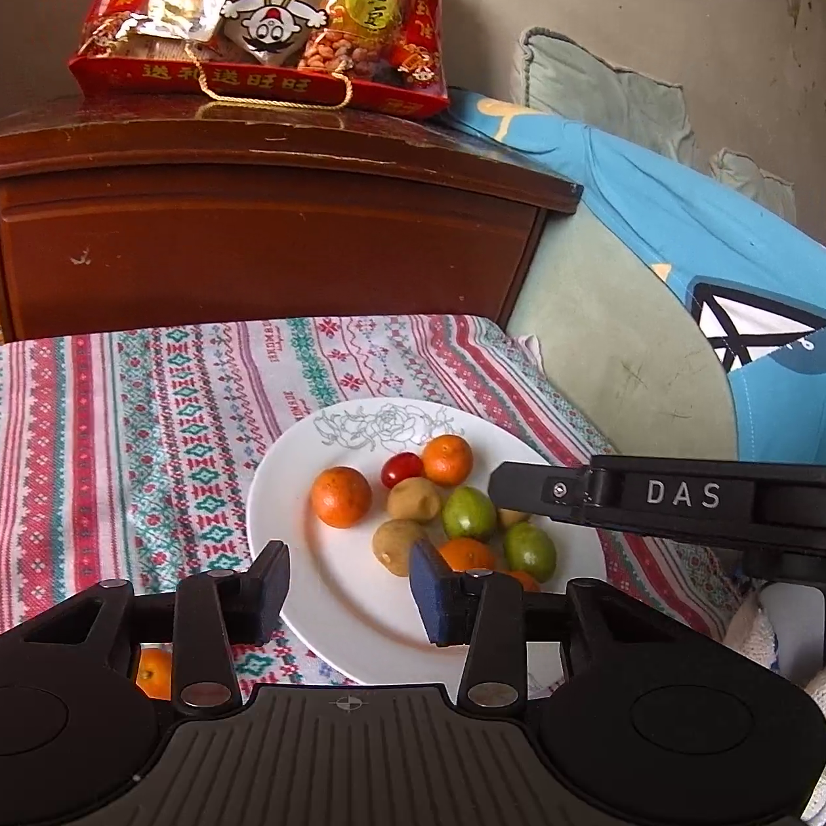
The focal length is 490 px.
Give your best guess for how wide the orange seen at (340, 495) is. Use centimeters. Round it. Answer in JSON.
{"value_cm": 3}

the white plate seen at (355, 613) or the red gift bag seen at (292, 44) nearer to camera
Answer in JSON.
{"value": "white plate"}

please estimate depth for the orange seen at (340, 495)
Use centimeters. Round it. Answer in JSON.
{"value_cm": 24}

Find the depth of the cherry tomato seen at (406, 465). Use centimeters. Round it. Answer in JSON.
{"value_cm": 28}

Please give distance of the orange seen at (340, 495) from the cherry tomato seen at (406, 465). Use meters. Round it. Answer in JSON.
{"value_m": 0.05}

